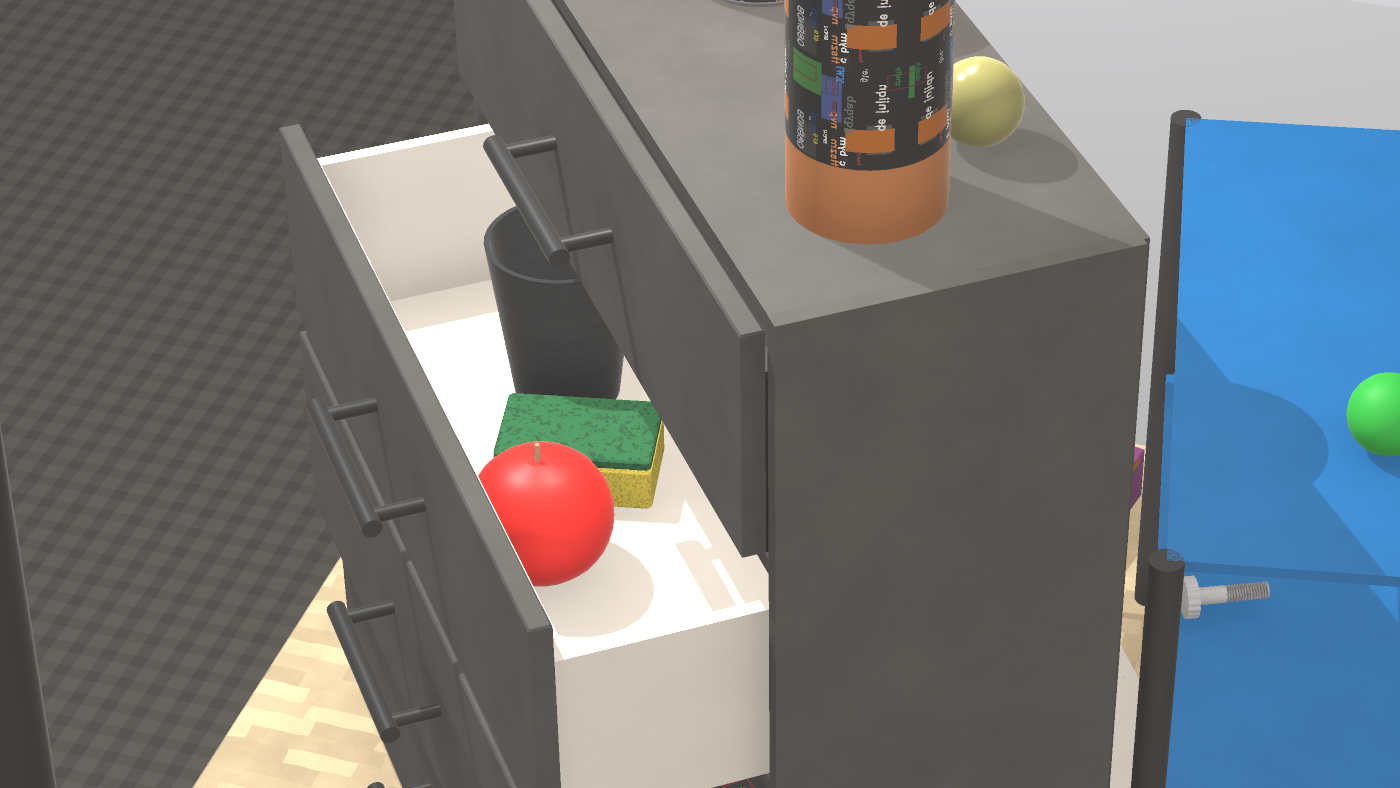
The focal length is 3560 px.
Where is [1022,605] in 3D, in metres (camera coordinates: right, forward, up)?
(0.156, 1.719, -0.102)

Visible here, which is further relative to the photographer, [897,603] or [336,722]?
[336,722]

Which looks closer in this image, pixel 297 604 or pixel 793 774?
pixel 793 774

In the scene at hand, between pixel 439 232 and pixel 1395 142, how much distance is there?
0.555 metres

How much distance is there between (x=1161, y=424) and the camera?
2.205 meters

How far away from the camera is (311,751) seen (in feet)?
7.201

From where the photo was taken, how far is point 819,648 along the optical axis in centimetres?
168.9

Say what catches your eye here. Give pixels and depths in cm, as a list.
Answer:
- ball (985, 102): 165.2 cm

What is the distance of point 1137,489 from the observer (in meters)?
2.370

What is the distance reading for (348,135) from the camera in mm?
3918

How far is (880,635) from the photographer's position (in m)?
1.698

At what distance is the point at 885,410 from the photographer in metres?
1.618

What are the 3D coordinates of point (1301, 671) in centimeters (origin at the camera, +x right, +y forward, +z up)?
(33.1, 196.0, -15.3)

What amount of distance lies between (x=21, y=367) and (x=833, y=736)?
2.009 meters

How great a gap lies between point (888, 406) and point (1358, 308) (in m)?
0.414

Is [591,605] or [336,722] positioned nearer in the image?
[591,605]

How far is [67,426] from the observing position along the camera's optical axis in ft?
11.486

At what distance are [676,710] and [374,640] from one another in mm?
466
